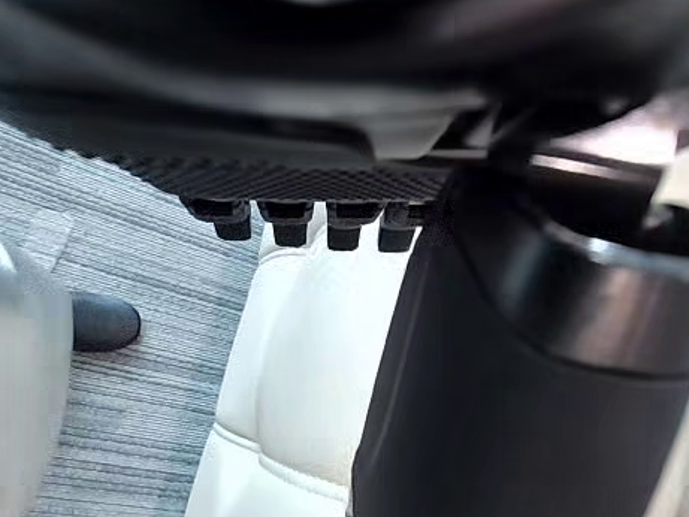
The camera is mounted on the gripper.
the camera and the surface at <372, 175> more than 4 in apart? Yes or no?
no

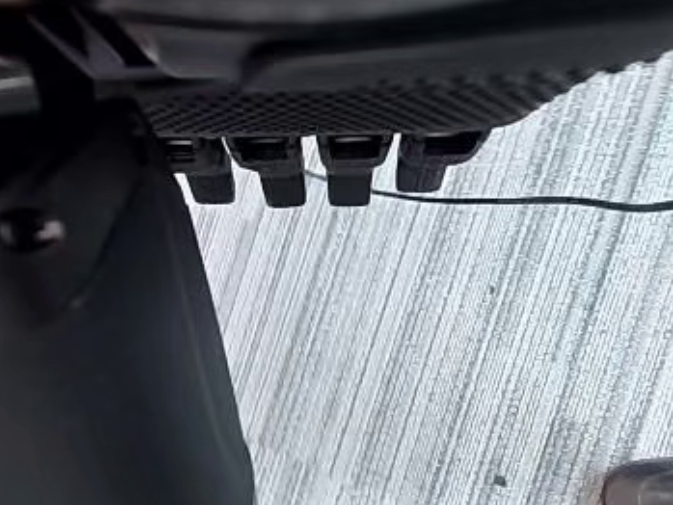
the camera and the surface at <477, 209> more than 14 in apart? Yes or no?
yes

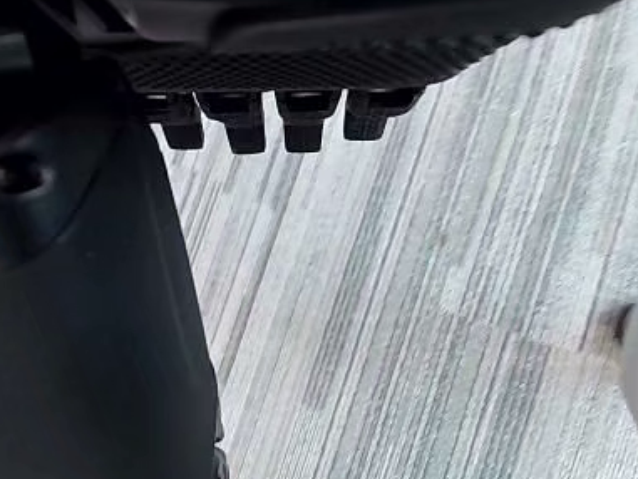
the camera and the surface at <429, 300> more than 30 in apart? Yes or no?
no

